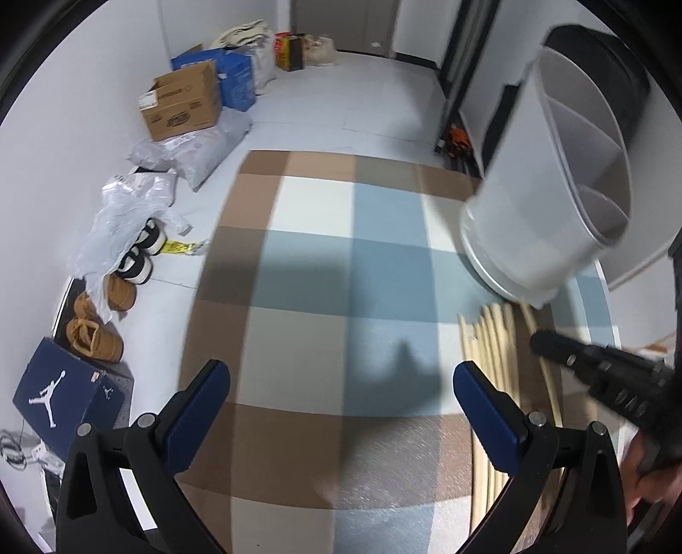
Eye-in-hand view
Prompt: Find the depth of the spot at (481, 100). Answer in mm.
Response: Approximately 743 mm

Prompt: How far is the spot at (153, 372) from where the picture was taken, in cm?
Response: Approximately 48.9 cm

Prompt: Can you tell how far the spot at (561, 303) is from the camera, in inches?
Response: Approximately 7.2 in

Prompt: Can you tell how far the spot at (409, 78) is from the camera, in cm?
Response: Approximately 133.6 cm

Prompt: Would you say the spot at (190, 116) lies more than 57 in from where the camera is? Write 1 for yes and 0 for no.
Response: 0

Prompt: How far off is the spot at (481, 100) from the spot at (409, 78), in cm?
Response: Approximately 92.8 cm

